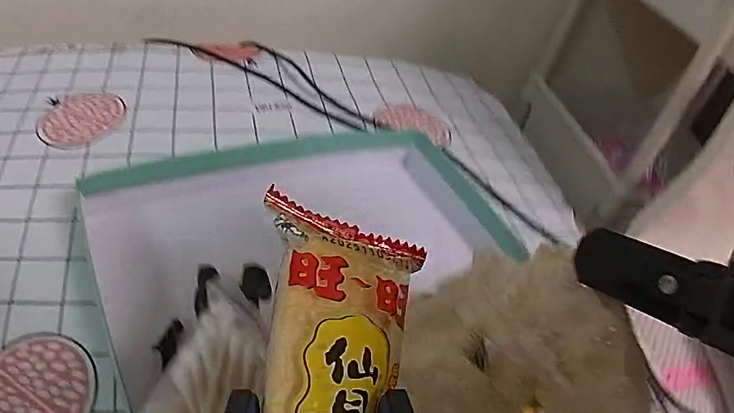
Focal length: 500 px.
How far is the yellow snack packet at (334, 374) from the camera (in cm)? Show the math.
Physical size ≈ 3.3 cm
Edge pixels: (266, 371), (397, 377)
Apparent size = sqrt((397 - 266)^2 + (377 - 371)^2) = 131 px
Distance = focal length * physical size / apparent size = 500 * 3.3 / 131 = 12.6 cm
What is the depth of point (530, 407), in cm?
15.6
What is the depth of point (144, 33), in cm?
43.7
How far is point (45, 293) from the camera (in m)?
0.230
